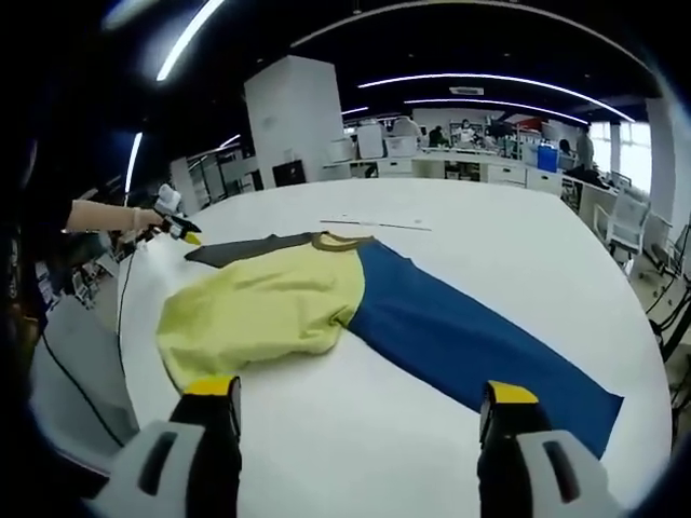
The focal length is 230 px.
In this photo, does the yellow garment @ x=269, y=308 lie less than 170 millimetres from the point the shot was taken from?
No
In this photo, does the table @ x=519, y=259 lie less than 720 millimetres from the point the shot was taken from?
Yes
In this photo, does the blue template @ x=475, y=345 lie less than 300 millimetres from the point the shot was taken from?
Yes
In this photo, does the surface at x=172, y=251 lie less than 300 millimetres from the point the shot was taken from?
No
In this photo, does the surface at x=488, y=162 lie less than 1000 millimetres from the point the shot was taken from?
No
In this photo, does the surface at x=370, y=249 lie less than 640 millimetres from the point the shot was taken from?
Yes
